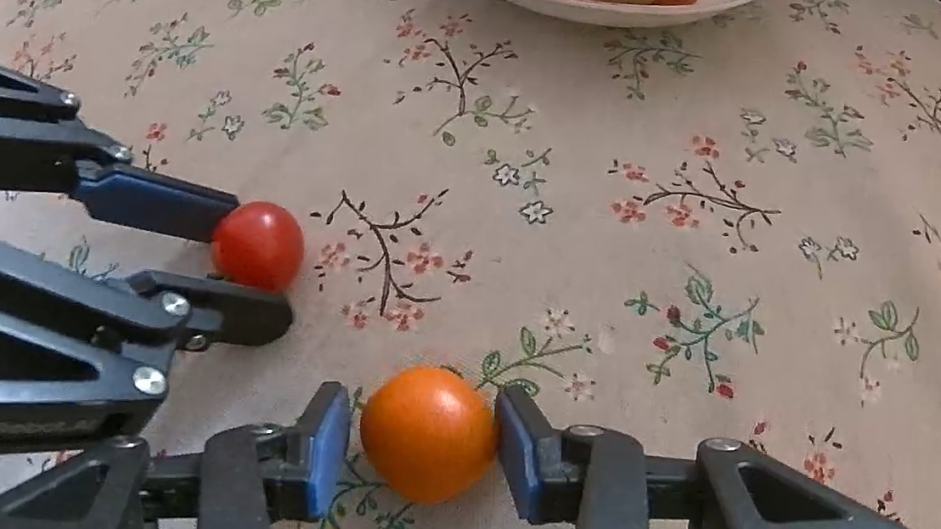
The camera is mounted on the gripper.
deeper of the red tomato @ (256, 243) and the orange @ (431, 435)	red tomato
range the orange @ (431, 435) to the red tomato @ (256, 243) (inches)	3.3
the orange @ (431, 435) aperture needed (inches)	1.1
